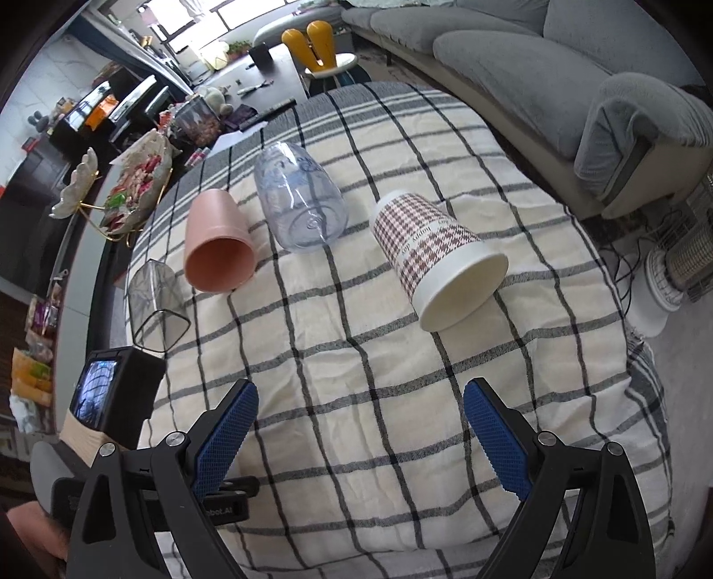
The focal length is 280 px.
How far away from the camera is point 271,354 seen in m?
0.234

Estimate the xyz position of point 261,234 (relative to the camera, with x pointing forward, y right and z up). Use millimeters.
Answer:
(283, -109, 80)

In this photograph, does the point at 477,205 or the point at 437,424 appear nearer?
the point at 437,424

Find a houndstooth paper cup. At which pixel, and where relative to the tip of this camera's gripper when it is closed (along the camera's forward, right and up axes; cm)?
(435, 258), offset (2.6, 4.3, 6.4)

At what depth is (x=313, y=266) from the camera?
0.252m

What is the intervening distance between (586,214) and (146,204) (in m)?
1.034

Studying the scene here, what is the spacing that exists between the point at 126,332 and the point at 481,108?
1098mm

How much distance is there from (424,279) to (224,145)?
26.11 inches

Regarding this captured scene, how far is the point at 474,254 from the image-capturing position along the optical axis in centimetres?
14.6

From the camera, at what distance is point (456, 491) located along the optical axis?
0.161 meters

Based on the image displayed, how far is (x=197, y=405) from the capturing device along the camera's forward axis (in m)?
0.237

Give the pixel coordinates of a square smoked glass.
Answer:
(156, 303)

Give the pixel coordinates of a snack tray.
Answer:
(134, 192)

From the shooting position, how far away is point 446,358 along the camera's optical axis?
0.196 meters

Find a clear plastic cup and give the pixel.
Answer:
[299, 201]

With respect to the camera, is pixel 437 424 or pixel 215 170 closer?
pixel 437 424

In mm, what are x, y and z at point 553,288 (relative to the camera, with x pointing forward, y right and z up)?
(186, 160, 15)

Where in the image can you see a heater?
(682, 263)

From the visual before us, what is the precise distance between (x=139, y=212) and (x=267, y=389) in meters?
0.554

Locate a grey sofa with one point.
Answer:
(557,58)

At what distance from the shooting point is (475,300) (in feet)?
0.622

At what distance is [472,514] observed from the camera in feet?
0.495

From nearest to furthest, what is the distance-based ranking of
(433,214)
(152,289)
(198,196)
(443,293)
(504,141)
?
(443,293) → (433,214) → (152,289) → (198,196) → (504,141)
